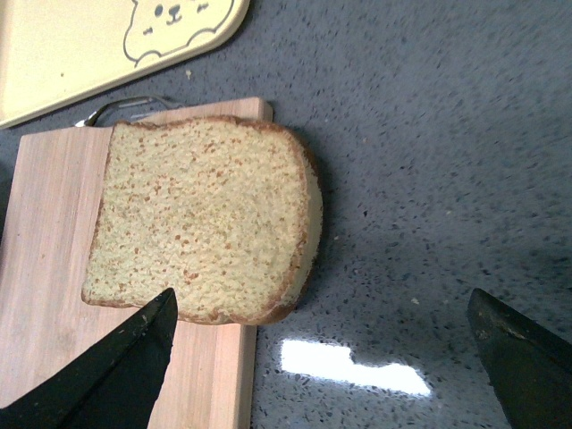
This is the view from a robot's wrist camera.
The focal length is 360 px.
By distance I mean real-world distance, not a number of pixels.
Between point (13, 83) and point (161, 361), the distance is 39.0cm.
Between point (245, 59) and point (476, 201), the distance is 16.5cm.
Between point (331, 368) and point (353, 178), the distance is 9.6cm.
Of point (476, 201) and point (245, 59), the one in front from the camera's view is point (476, 201).
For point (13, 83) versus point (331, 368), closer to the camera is point (331, 368).
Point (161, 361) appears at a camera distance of 9.1cm.
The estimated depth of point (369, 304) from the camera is 17.1cm.
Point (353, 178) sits 18.7cm from the camera.
